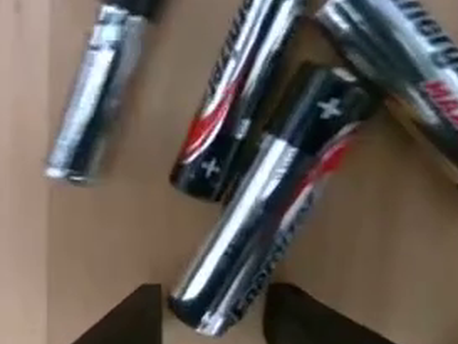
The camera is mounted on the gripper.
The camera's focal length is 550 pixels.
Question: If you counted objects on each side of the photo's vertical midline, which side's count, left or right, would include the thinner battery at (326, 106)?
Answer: Right.

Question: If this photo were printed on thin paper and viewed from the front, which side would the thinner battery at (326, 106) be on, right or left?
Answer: Right.

